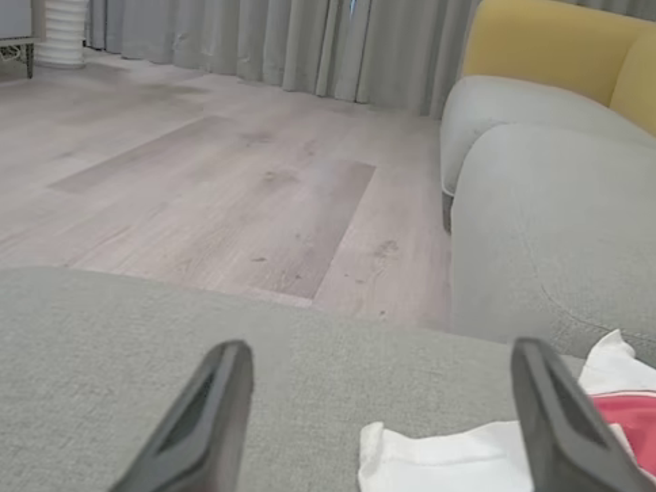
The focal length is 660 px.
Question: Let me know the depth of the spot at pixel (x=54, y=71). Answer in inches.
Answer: Approximately 119.1 in.

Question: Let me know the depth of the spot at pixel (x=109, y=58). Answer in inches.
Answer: Approximately 140.4 in.

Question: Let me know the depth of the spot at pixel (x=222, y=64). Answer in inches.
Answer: Approximately 145.9 in.

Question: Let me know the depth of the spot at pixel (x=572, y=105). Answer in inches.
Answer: Approximately 81.5 in.

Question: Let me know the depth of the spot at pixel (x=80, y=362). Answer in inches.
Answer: Approximately 13.2 in.

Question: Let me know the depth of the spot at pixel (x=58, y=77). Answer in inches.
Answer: Approximately 115.5 in.

